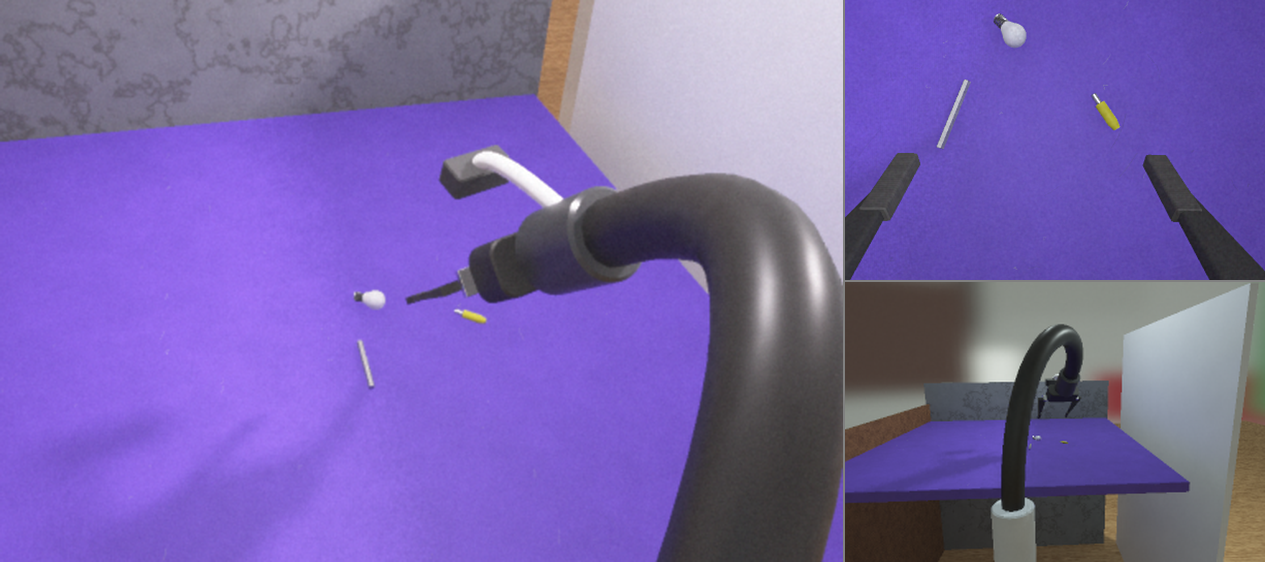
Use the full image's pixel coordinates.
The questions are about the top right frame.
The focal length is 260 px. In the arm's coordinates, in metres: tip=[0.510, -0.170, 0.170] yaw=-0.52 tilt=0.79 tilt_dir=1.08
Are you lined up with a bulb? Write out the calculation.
Bulb: pixel (1010, 31)
Where the gripper would land, going straight down: (1035, 167)
Gap right in the image ~ -0.024 m
Gap up in the image ~ 0.122 m
Image right, in the arm's axes = (cos(yaw), sin(yaw)) = (cos(-0.52), sin(-0.52)) = (0.868, -0.497)
Image up, in the arm's axes = (-sin(yaw), cos(yaw)) = (0.497, 0.868)
Move = gap right * image right + gap up * image up = -0.024 * (0.868, -0.497) + 0.122 * (0.497, 0.868) = (0.040, 0.118) m
Target = tip + move = (0.510, -0.170) + (0.040, 0.118) = (0.550, -0.052) m
Length of the move = sqrt(0.040**2 + 0.118**2) = 0.125 m
Lined up (within 0.02 m)? 0.125 >= 0.02, so no
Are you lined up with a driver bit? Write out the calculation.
Driver bit: pixel (953, 114)
Where the gripper would land, going straight down: (1035, 167)
Gap right in the image ~ -0.077 m
Gap up in the image ~ 0.047 m
Image right, in the arm's axes = (cos(yaw), sin(yaw)) = (cos(-0.52), sin(-0.52)) = (0.868, -0.497)
Image up, in the arm's axes = (-sin(yaw), cos(yaw)) = (0.497, 0.868)
Move = gap right * image right + gap up * image up = -0.077 * (0.868, -0.497) + 0.047 * (0.497, 0.868) = (-0.043, 0.079) m
Target = tip + move = (0.510, -0.170) + (-0.043, 0.079) = (0.467, -0.091) m
Length of the move = sqrt((-0.043)**2 + 0.079**2) = 0.090 m
Lined up (within 0.02 m)? 0.090 >= 0.02, so no
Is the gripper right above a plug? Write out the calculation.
Plug: pixel (1105, 112)
Where the gripper would land, going straight down: (1035, 167)
Gap right in the image ~ 0.064 m
Gap up in the image ~ 0.048 m
Image right, in the arm's axes = (cos(yaw), sin(yaw)) = (cos(-0.52), sin(-0.52)) = (0.868, -0.497)
Image up, in the arm's axes = (-sin(yaw), cos(yaw)) = (0.497, 0.868)
Move = gap right * image right + gap up * image up = 0.064 * (0.868, -0.497) + 0.048 * (0.497, 0.868) = (0.079, 0.010) m
Target = tip + move = (0.510, -0.170) + (0.079, 0.010) = (0.589, -0.160) m
Length of the move = sqrt(0.079**2 + 0.010**2) = 0.080 m
Lined up (within 0.02 m)? 0.080 >= 0.02, so no
